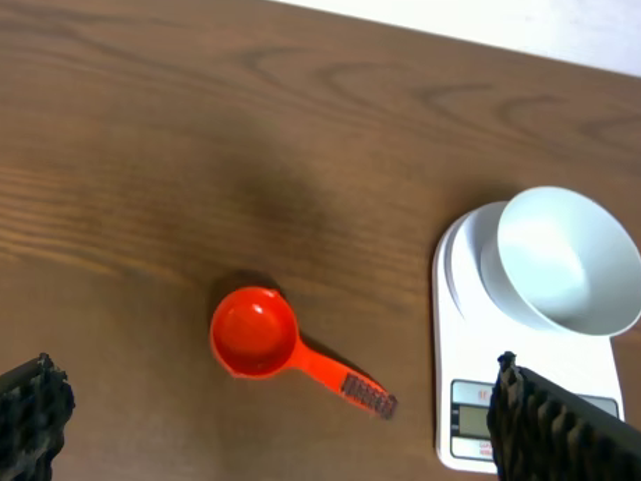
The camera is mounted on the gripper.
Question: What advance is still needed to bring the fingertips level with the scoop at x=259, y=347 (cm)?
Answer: Approx. 20.0 cm.

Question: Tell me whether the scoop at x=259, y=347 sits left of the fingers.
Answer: Yes.

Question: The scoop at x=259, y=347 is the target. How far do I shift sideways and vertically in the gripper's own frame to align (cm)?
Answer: Left by 1.8 cm and down by 16.0 cm.

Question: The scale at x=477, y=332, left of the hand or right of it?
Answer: Right.

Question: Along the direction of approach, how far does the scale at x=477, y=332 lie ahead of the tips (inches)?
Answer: Approx. 8.5 in.

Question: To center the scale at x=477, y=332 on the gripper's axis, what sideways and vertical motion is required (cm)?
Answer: Right by 15.4 cm and down by 15.9 cm.

